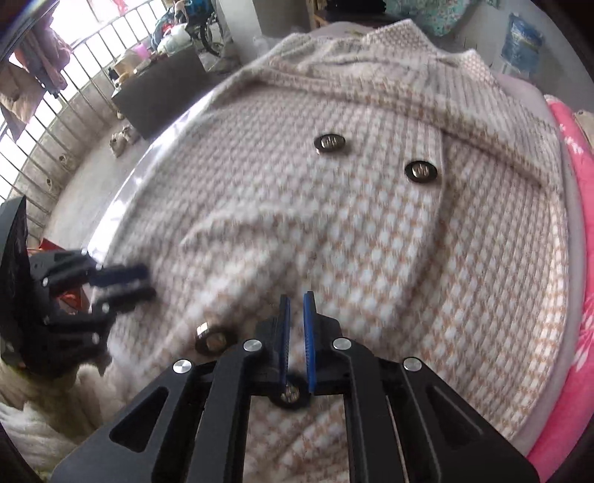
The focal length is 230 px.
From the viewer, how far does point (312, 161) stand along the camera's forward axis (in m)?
0.176

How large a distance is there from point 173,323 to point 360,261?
0.469 feet

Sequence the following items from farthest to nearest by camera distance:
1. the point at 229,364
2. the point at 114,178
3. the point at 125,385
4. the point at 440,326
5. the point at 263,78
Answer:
1. the point at 114,178
2. the point at 263,78
3. the point at 125,385
4. the point at 440,326
5. the point at 229,364

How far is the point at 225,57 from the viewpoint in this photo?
1.187m

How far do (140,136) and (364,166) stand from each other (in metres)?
1.604

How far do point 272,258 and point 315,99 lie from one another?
188 millimetres

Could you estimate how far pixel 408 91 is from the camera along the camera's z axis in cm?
16.7

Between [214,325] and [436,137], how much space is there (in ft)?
0.770

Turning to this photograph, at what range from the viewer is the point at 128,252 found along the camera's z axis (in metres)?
0.184

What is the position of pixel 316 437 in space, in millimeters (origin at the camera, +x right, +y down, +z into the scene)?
(14, 125, 109)

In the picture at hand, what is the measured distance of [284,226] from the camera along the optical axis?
157 mm

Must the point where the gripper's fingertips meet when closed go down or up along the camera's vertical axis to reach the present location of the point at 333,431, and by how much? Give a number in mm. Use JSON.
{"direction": "down", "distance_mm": 85}

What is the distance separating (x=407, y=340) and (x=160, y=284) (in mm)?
192

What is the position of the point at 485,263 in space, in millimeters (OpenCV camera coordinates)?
(137, 13, 120)

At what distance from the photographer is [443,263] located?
13.1 cm

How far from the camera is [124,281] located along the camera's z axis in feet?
0.542

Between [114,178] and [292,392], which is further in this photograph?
[114,178]

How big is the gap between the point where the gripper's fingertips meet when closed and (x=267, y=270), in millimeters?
30

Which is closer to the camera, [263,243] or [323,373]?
[323,373]

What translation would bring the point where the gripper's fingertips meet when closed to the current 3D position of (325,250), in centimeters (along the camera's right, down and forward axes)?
(1.9, -3.3, 1.8)

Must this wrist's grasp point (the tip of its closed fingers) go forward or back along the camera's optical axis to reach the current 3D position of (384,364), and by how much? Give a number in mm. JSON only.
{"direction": "back", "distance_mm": 59}

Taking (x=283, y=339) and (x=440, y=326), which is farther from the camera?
(x=440, y=326)

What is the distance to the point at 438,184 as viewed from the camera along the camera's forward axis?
14.4cm

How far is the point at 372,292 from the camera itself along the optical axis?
0.132 meters

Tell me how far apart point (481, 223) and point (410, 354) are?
0.113 metres

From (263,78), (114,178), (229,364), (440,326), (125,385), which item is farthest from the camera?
(114,178)

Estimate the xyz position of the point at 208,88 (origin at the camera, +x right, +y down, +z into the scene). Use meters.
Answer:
(-0.534, -0.974, 1.092)
